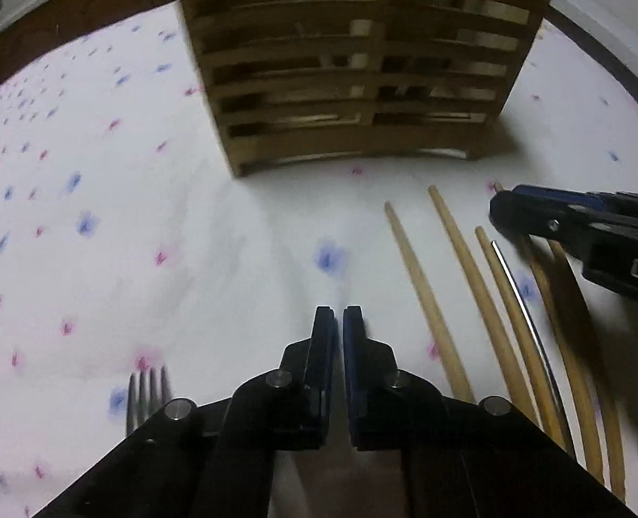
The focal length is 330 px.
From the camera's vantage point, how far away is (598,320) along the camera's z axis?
4.87 inches

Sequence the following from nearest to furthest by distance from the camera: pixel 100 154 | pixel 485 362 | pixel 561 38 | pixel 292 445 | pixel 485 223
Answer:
pixel 292 445 < pixel 485 362 < pixel 485 223 < pixel 100 154 < pixel 561 38

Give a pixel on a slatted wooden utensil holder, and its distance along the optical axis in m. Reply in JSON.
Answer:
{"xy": [354, 66], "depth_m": 0.112}

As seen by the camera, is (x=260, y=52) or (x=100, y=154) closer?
(x=260, y=52)

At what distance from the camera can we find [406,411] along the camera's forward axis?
67 mm

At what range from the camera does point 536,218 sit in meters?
0.12

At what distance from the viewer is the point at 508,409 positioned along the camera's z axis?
6.1 cm

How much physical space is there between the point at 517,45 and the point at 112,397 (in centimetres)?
23.3

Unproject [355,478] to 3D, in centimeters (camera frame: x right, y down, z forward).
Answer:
(1.3, 8.3, 10.2)

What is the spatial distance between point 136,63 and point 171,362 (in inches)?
10.15

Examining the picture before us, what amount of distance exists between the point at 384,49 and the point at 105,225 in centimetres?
16.0

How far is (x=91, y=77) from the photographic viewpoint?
0.22 metres

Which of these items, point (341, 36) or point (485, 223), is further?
point (485, 223)

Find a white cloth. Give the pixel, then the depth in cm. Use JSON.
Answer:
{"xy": [84, 204], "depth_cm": 15.3}

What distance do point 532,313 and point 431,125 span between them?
105 mm

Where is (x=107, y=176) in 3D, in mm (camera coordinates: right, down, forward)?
(-128, -47, 162)

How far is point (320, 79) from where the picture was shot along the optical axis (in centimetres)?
11.6

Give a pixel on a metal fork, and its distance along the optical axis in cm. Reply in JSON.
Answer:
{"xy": [145, 395], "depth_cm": 11.3}

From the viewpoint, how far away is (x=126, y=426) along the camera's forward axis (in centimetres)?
10.6

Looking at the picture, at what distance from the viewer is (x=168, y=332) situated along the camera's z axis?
125 mm
